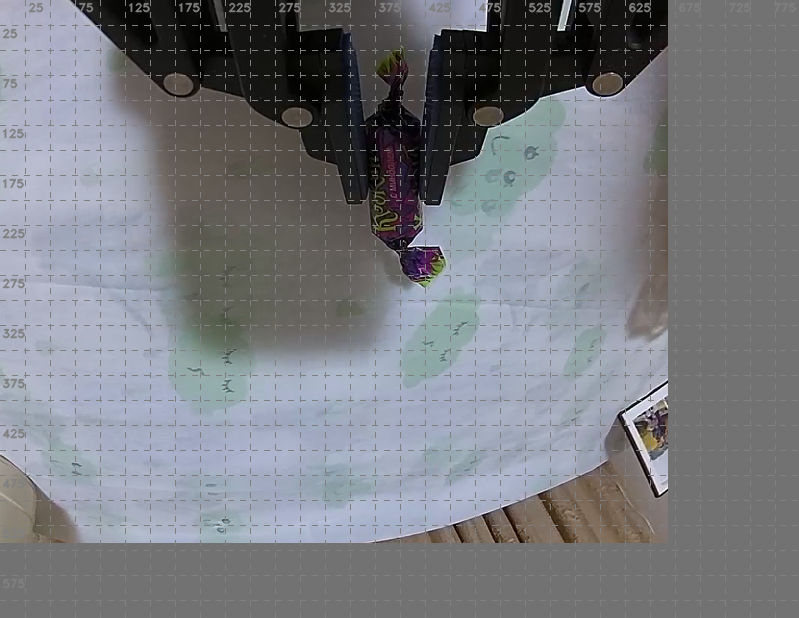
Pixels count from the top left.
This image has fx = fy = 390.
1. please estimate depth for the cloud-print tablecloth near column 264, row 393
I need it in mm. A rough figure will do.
204 millimetres
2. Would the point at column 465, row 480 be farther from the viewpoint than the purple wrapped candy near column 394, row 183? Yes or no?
Yes
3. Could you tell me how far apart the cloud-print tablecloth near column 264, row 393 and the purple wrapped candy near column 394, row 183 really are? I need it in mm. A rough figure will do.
139 millimetres
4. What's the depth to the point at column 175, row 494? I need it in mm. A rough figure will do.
254 millimetres
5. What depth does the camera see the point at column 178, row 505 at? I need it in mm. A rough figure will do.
266 millimetres
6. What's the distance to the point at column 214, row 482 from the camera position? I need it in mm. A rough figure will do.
252 millimetres
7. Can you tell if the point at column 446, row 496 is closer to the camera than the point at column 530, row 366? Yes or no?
No
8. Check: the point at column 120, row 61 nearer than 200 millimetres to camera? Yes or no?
Yes
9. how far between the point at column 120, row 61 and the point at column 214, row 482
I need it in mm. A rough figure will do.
268 millimetres
